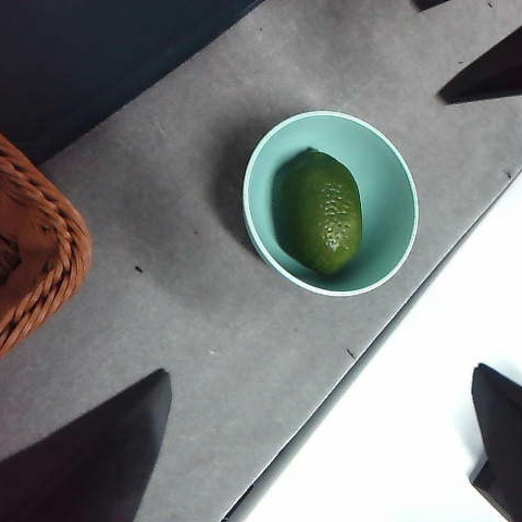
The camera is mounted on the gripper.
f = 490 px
required lateral move for the bowl at column 397, row 245 = right
TCP approach distance the bowl at column 397, row 245 (cm) = 21
